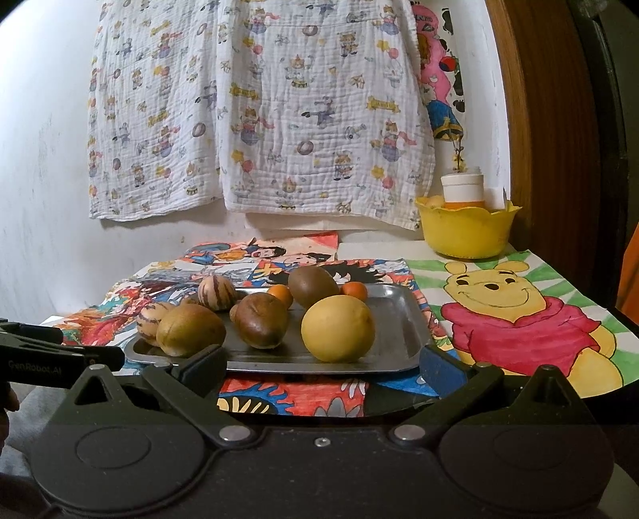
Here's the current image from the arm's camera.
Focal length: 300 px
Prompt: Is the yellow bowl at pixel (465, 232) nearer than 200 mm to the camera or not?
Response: No

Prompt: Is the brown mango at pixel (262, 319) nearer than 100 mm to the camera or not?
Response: No

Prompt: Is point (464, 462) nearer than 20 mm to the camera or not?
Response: No

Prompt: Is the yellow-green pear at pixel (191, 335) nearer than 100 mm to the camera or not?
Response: No

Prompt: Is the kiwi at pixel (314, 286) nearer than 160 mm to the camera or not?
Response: No

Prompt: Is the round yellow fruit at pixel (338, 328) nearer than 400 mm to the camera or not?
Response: Yes

